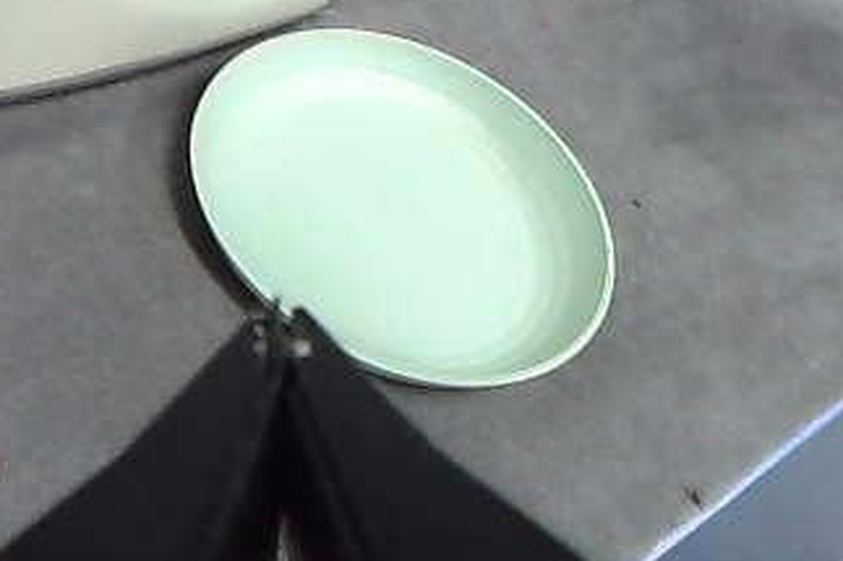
Input: In this image, how far are the gripper's fingertips from the pale mint-green plate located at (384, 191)?
Output: 16.3in
